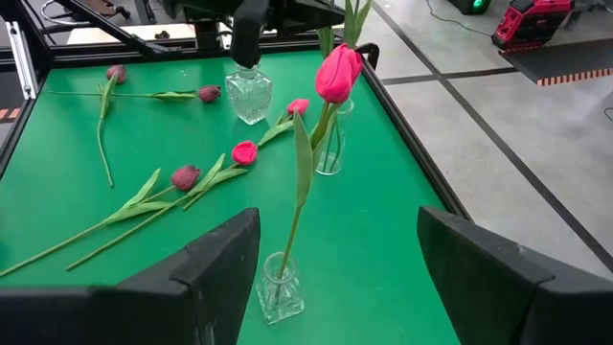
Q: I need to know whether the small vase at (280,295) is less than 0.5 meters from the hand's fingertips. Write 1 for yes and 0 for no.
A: 1
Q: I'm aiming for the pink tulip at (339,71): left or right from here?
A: right
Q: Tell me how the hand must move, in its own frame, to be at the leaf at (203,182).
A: 0.178 meters left, then 0.143 meters down, then 0.373 meters forward
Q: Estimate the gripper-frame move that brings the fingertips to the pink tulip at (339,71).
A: 0.016 meters right, then 0.043 meters up, then 0.157 meters forward
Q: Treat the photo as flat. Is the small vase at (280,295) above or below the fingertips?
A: below
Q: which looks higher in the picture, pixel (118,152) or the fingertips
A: pixel (118,152)
